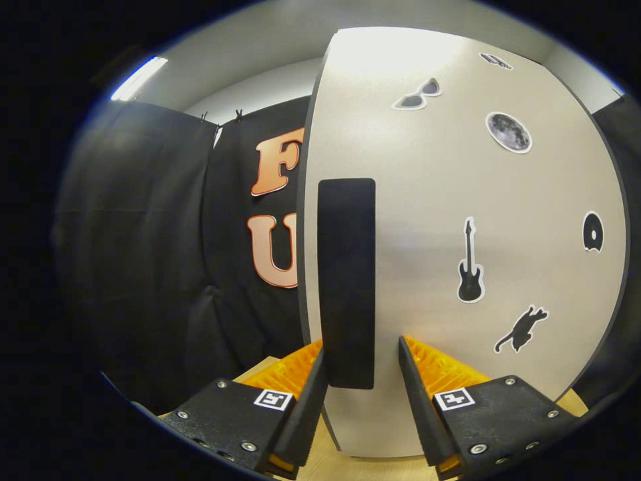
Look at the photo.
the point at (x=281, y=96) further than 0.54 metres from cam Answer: yes
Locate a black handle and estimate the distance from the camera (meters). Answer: (x=346, y=280), 0.121 metres
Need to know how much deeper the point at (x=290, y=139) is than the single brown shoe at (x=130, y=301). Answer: The camera can't see the single brown shoe from here.
